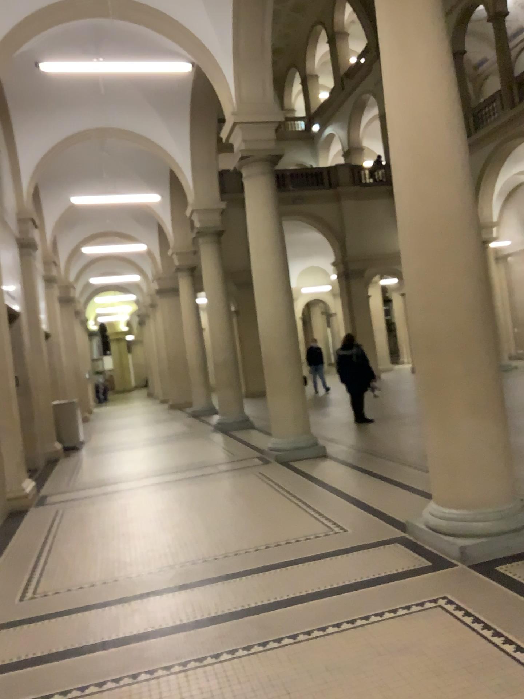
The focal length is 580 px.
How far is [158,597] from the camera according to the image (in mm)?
3613

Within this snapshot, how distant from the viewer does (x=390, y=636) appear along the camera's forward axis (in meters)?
2.83

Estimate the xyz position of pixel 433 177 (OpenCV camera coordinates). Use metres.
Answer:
(1.15, -1.09, 3.87)

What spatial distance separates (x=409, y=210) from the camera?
395 cm

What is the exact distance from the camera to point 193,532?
486cm

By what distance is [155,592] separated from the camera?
370cm

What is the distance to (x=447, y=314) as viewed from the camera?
12.8 ft

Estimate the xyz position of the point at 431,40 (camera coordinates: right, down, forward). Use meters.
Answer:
(1.16, -2.04, 3.95)

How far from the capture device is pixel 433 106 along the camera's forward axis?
389 centimetres

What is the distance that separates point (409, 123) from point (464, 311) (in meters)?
1.32

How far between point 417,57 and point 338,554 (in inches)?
134

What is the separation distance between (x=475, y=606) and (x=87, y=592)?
2406 mm

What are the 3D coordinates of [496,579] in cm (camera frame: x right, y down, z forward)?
(134, 134, 330)

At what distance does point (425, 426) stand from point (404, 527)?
910mm

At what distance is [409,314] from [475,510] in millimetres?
1366

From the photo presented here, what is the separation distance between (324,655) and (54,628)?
5.32ft

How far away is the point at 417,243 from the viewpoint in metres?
3.92

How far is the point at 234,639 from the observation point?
300cm
